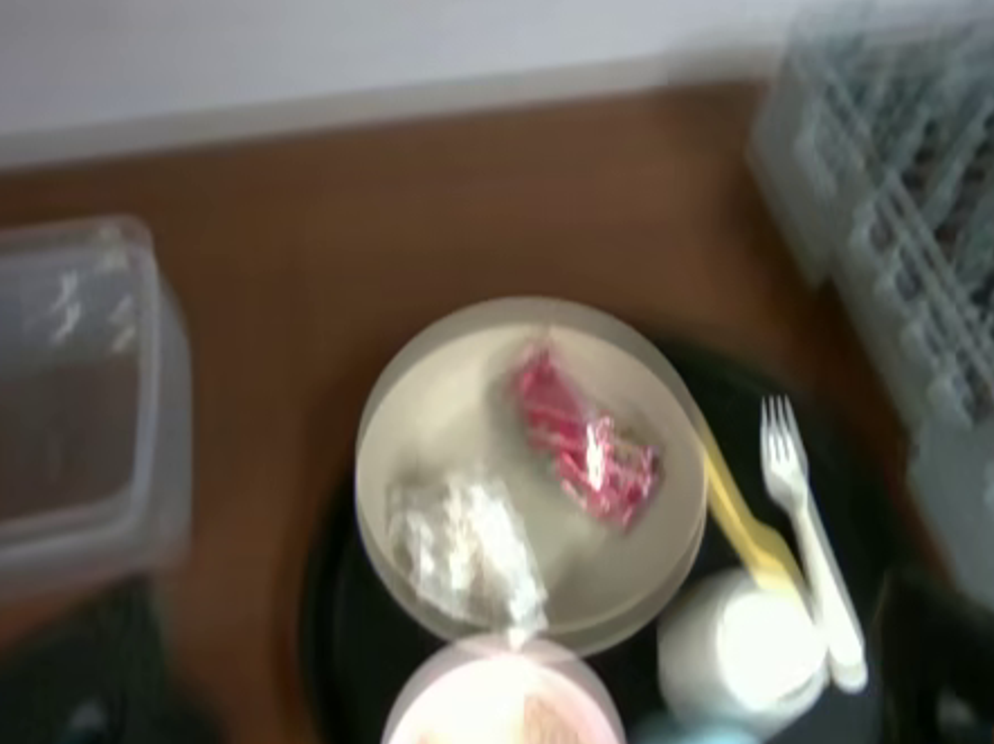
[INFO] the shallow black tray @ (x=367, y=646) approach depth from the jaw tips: 22.6 cm.
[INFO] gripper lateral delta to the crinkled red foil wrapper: Right: 4.8 cm.
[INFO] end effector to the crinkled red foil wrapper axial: 29.9 cm.
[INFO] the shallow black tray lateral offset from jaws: Left: 9.0 cm.
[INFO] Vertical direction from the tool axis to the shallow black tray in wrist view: Down.
